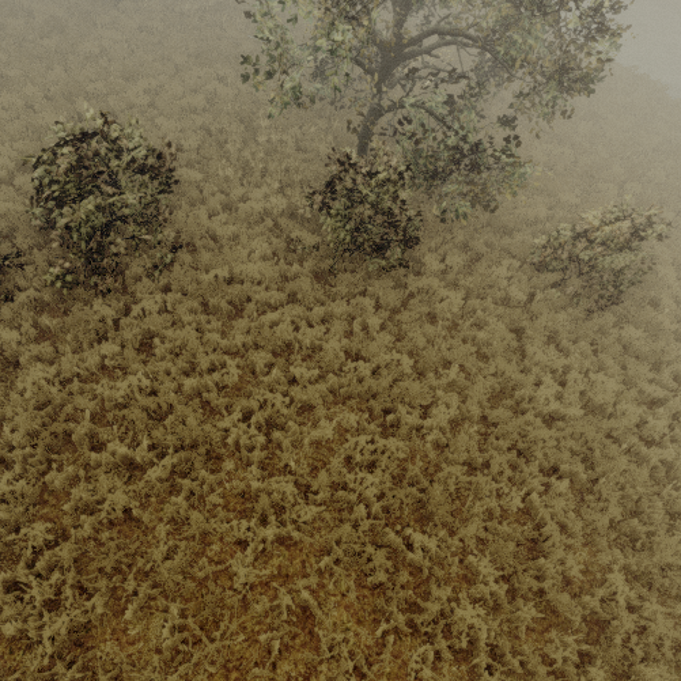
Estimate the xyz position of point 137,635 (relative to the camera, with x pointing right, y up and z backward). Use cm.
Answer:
(-262, -382, -530)

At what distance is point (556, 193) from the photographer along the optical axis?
14.5 meters

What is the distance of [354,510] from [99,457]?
4045 millimetres

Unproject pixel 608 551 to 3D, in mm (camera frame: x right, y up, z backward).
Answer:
(4477, -3542, -7009)

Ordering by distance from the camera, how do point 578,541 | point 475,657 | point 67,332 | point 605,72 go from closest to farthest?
point 475,657
point 578,541
point 67,332
point 605,72

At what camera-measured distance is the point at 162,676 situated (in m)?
4.98

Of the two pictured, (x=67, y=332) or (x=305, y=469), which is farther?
(x=67, y=332)

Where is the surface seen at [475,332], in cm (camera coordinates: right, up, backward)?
(303, 14, -986)

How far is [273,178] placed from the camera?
12429mm

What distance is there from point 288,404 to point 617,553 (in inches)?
241

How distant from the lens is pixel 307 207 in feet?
33.9

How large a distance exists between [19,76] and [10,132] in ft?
13.1

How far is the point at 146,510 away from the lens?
6.46 meters

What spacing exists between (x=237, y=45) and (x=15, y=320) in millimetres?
15723

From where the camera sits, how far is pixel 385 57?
1166 cm

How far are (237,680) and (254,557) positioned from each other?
59.0 inches

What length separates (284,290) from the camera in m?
9.88

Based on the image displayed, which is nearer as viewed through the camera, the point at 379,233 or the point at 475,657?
the point at 475,657

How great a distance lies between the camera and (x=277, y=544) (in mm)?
6313

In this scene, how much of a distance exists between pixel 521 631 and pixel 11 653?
6782 millimetres

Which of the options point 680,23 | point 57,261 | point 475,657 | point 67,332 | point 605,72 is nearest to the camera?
point 475,657

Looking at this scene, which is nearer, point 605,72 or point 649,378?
point 649,378

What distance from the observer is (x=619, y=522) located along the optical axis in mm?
7498
